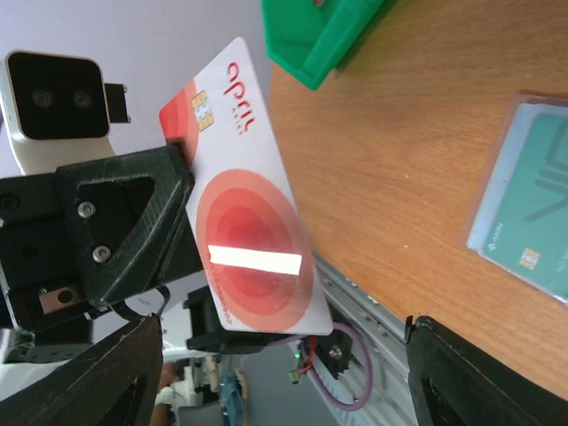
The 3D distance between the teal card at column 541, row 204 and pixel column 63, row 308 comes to 24.5 centimeters.
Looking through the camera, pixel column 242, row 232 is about 11.0 centimeters away.
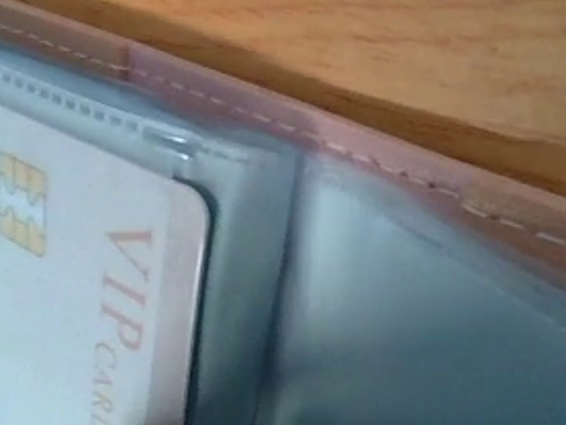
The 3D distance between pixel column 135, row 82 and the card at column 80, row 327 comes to 2.9 centimeters.
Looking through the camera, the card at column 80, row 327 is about 9.2 centimeters away.
